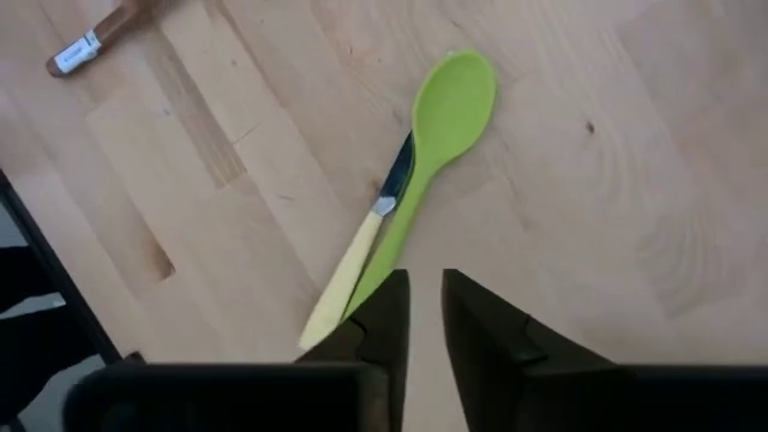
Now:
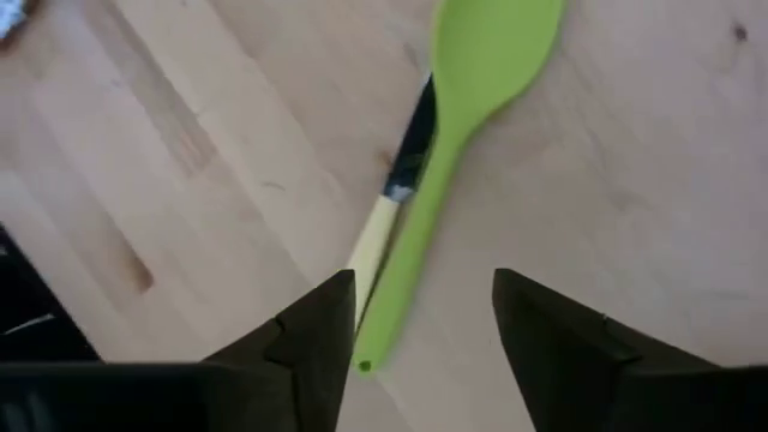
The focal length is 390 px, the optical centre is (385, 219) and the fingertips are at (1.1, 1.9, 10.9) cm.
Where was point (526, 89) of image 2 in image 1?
[470, 148]
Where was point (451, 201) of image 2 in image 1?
[418, 218]
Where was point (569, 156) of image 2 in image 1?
[495, 192]
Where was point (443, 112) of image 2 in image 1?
[418, 158]
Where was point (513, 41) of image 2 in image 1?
[463, 117]
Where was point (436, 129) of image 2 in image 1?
[412, 169]
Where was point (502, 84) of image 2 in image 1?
[456, 144]
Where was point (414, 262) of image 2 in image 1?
[390, 260]
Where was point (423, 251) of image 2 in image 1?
[397, 253]
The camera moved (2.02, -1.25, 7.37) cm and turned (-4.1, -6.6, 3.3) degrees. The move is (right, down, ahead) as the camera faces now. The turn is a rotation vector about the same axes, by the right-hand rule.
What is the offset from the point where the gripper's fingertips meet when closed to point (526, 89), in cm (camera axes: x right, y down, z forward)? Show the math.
In image 1: (470, 148)
Lens distortion: small, but the shift is too small to rely on once the turn is undone
Estimated depth ≈ 15.3 cm
Right of the camera = (x − centre x) × depth ÷ focal length = (526 − 385) × 15.3 ÷ 390 = 5.5 cm
Down from the camera = (y − centre y) × depth ÷ focal length = (89 − 219) × 15.3 ÷ 390 = -5.1 cm
Offset = (right, down, depth) − fingertips = (5.5, -5.1, 15.3) − (1.1, 1.9, 10.9) = (4.4, -7.0, 4.4) cm
Between the fingers? no
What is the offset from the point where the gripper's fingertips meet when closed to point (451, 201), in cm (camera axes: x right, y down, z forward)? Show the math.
In image 1: (418, 218)
Lens distortion: small
Corrected for the turn = (418, 218) rotated by (4.1, 6.6, -3.3) degrees = (463, 187)
Shift in y = 187 − 201 = -14 px
Pixels from centre = 187 − 219 = -32 px
Depth = (focal length × move down − pixels from centre × move ahead) ÷ shift = (390 × (-1.25) − (-32) × 7.37) ÷ (-14) = (-487.5 − (-235.84)) ÷ (-14) = -251.66 ÷ (-14) = 18.0 cm
Right of the camera = (x − centre x) × depth ÷ focal length = (451 − 385) × 18.0 ÷ 390 = 3.0 cm
Down from the camera = (y − centre y) × depth ÷ focal length = (201 − 219) × 18.0 ÷ 390 = -0.8 cm
Offset = (right, down, depth) − fingertips = (3.0, -0.8, 18.0) − (1.1, 1.9, 10.9) = (1.9, -2.7, 7.1) cm
Between the fingers? no
